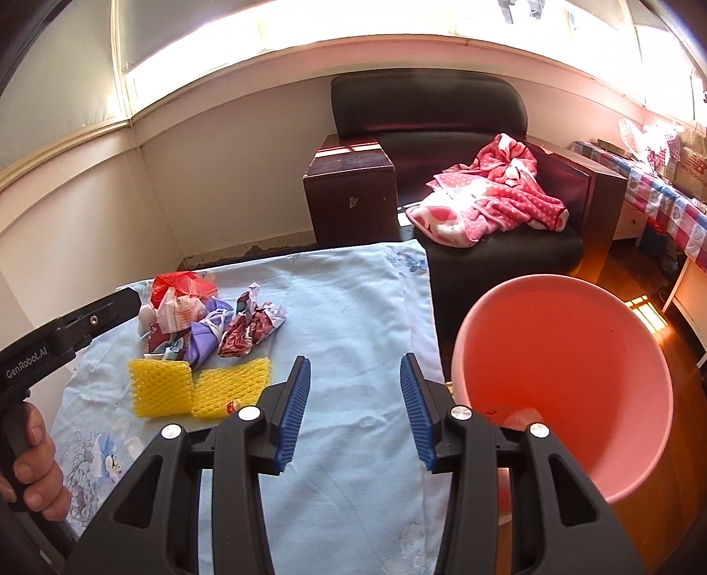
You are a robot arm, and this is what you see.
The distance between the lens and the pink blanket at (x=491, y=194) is 0.649m.
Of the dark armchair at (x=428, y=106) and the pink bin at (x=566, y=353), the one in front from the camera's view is the pink bin.
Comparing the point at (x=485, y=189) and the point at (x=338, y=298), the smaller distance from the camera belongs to the point at (x=338, y=298).
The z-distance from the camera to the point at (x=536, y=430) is 0.061m.
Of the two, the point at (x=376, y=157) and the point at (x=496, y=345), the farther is the point at (x=376, y=157).
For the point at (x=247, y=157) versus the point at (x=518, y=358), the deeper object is the point at (x=247, y=157).
